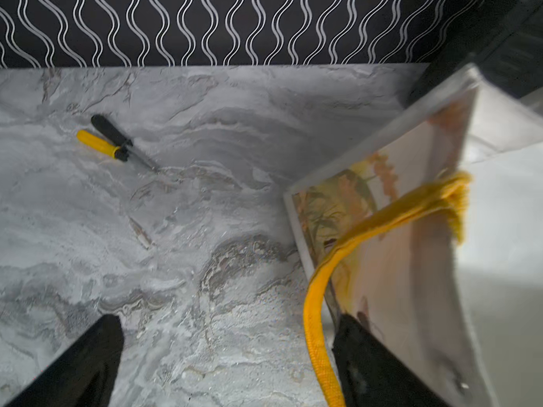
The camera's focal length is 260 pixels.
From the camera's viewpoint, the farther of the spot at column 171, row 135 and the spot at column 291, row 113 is the spot at column 291, row 113.
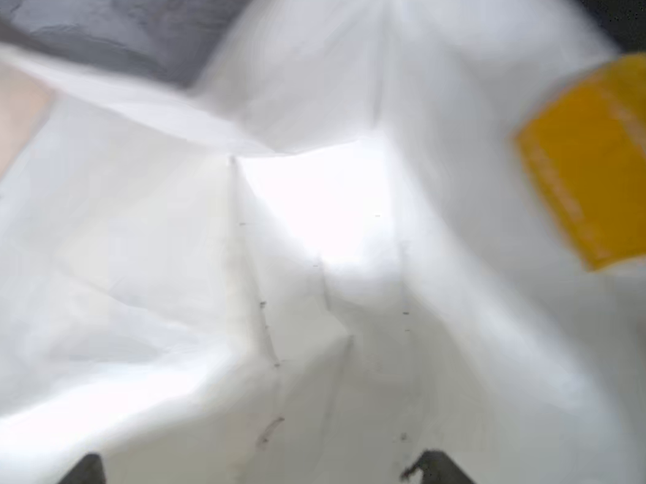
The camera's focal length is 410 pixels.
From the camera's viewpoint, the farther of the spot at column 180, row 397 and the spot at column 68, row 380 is the spot at column 180, row 397.
